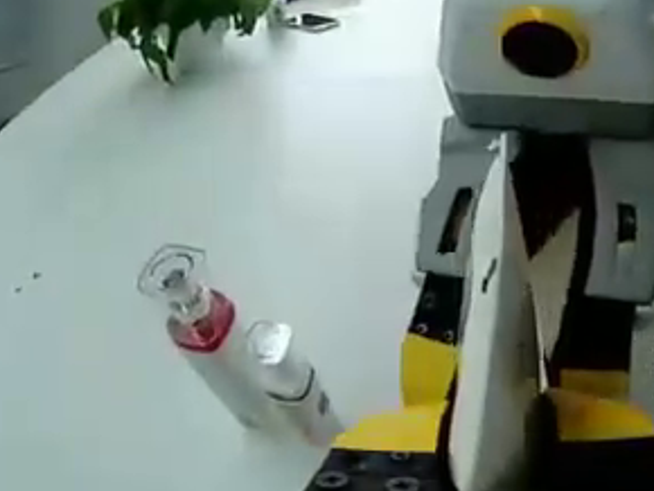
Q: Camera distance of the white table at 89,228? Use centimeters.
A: About 61.2 centimeters from the camera.
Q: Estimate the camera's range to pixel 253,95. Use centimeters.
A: About 83.0 centimeters from the camera.
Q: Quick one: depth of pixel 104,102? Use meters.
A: It's about 0.975 meters away.
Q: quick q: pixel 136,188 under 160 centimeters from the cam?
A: Yep
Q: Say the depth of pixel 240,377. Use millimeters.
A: Pixel 240,377 sits about 297 millimeters away.
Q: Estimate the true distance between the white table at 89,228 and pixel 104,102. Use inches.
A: Approximately 19.5 inches.
